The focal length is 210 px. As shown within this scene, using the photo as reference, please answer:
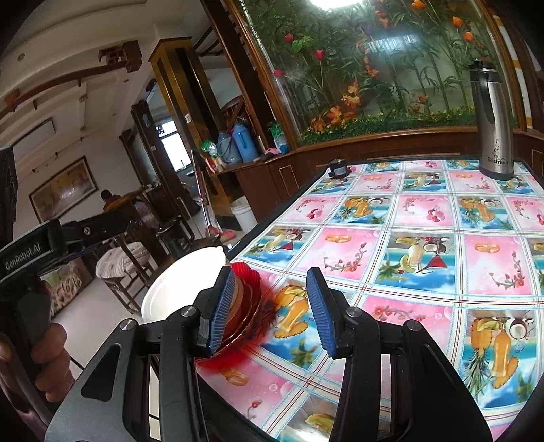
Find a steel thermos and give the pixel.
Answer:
(493, 126)

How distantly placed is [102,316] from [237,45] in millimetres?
3206

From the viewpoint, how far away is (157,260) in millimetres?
1205

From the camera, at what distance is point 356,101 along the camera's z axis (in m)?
1.11

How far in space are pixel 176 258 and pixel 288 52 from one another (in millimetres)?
1616

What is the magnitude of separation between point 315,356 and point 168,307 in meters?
0.20

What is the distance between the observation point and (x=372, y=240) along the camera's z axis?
0.34 m

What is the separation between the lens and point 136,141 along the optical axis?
385.9 centimetres

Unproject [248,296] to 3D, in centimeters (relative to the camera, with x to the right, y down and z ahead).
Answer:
(-3.0, 10.9, 29.2)

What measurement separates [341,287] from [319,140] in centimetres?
138.1

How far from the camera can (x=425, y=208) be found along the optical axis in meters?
0.34

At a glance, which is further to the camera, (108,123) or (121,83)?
(108,123)

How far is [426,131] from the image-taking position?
0.90m

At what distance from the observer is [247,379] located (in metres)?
0.20

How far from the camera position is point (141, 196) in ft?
4.01

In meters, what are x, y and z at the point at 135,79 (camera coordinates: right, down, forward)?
(-2.183, -2.330, 2.280)

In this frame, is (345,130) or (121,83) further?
(121,83)

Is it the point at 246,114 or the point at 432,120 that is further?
the point at 246,114
